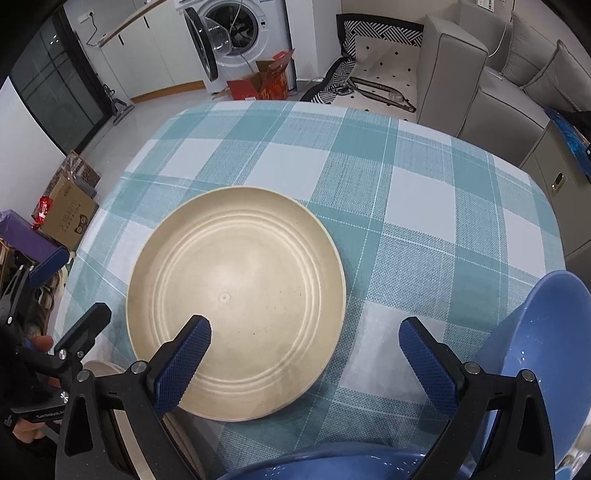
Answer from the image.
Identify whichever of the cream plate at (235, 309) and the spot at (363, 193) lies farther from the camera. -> the spot at (363, 193)
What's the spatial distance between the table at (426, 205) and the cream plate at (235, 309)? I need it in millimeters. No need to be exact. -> 209mm
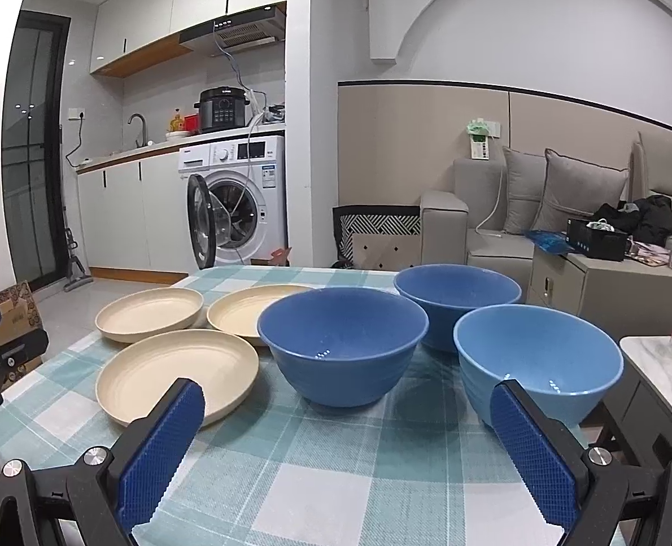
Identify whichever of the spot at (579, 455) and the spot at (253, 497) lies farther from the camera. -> the spot at (253, 497)
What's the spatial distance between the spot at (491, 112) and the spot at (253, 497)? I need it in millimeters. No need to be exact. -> 2157mm
